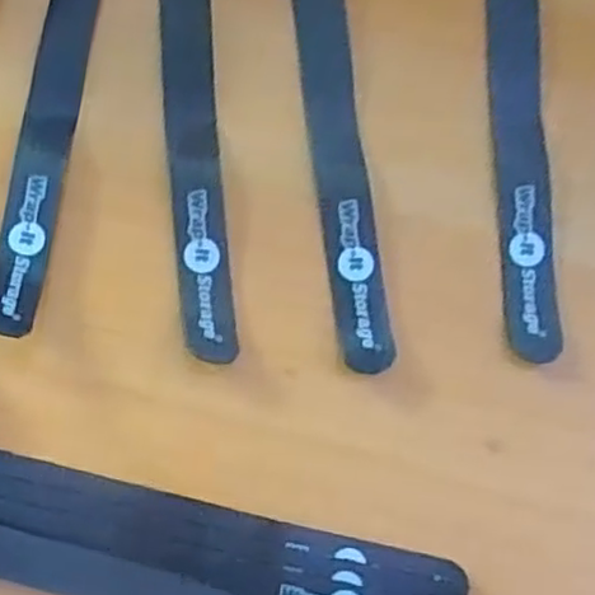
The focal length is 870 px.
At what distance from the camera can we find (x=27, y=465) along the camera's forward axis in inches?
11.60

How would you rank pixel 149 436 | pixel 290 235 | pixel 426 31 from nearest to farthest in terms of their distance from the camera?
pixel 149 436
pixel 290 235
pixel 426 31

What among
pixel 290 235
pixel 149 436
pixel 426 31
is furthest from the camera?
pixel 426 31

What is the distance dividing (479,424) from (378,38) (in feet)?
0.519

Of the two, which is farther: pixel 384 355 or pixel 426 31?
pixel 426 31

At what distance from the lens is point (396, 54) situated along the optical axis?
374 mm

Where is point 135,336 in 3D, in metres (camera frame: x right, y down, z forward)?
(-0.060, 0.014, 0.318)

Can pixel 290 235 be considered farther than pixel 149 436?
Yes

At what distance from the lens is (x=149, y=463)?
304 mm

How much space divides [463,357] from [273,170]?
10.1cm

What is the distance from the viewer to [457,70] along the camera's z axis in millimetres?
378

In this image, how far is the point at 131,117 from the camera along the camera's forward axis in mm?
344

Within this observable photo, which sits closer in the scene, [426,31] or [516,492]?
[516,492]

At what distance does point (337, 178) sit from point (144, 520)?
150 mm

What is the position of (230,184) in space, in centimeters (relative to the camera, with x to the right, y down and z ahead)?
(-2.6, -4.2, 34.2)

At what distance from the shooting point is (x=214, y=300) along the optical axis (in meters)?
0.325

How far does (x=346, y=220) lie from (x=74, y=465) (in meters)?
0.138

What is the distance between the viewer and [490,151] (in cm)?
36.8

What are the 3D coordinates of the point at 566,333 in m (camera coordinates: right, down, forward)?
(0.102, 0.016, 0.355)

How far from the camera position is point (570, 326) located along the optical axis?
1.173 ft

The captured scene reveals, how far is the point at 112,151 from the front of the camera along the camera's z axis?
1.112 feet

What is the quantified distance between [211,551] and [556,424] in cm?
14.1

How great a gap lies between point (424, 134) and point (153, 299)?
0.413 feet
